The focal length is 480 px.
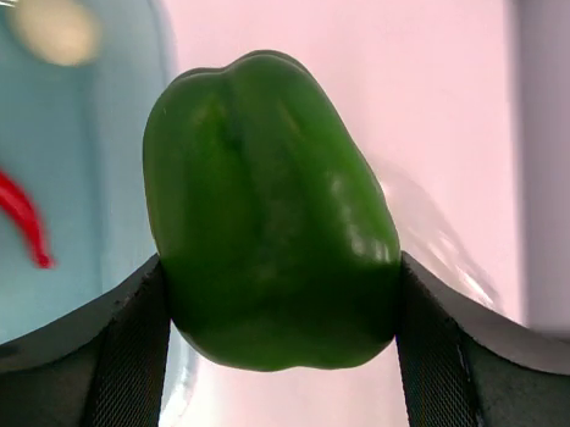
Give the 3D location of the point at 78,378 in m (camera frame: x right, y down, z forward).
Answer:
(-0.032, 0.025, 0.073)

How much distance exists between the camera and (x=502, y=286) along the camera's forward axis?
2.258ft

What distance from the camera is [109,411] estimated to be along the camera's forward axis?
0.086m

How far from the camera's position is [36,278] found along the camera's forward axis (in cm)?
35.0

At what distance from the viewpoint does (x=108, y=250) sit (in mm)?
378

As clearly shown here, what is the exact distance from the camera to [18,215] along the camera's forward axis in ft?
1.104

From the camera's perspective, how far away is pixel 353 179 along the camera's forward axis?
0.380 feet

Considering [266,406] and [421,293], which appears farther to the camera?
[266,406]

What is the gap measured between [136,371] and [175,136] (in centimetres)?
5.5

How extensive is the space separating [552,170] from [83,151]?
0.716 metres

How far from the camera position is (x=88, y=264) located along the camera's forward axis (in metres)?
0.371

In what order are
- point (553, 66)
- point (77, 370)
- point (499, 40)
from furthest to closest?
1. point (553, 66)
2. point (499, 40)
3. point (77, 370)

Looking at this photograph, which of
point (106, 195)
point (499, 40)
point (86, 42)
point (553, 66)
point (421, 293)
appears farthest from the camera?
point (553, 66)

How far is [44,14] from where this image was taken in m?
0.324

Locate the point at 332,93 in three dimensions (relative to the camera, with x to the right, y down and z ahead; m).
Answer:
(0.050, -0.129, 0.500)

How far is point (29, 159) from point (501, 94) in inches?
24.10

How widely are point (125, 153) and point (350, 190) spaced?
0.309 meters

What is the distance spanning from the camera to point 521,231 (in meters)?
0.715

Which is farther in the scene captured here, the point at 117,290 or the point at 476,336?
the point at 117,290

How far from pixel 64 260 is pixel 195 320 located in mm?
278

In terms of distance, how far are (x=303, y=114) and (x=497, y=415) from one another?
74 mm

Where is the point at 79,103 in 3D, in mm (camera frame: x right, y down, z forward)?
(-158, -86, 364)

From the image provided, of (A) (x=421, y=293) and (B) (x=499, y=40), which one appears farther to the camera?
(B) (x=499, y=40)
